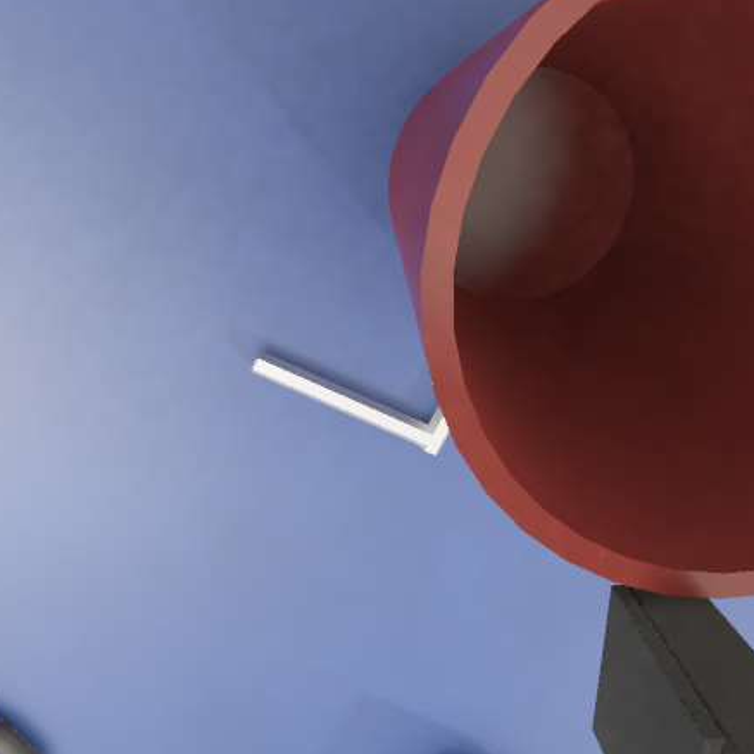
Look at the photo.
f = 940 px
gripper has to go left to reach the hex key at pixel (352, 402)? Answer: nope
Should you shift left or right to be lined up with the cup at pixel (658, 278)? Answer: right
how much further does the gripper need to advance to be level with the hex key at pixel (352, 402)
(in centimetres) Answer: approx. 8.1 cm
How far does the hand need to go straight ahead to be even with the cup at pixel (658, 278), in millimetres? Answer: approx. 65 mm
